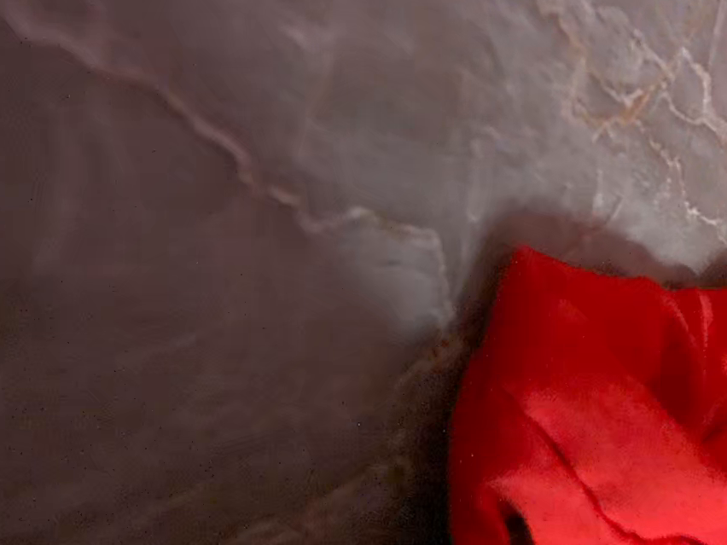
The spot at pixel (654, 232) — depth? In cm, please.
11.3 centimetres.

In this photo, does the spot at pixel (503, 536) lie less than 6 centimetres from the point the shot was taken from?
No.

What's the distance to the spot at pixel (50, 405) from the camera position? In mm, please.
54 millimetres.

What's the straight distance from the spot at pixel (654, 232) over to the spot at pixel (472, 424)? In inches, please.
2.4 inches.

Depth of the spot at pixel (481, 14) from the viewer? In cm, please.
6.8 centimetres.

